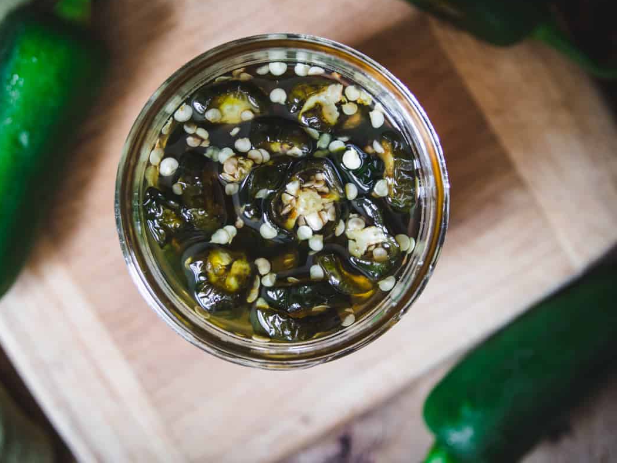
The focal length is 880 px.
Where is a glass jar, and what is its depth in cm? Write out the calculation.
Pixel: (394, 113)
Opposite edges: (141, 293), (417, 104)
Span in pixels = sqrt((417 - 141)^2 + (293 - 104)^2) = 335 px
True span ≈ 8.1 cm
Distance from the camera = focal length * true span / span in pixels = 880 * 8.1 / 335 = 21.3 cm
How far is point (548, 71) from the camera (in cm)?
25.2
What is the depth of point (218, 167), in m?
0.214
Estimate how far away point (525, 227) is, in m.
0.249
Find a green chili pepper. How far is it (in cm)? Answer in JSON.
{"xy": [17, 140], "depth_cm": 23.3}
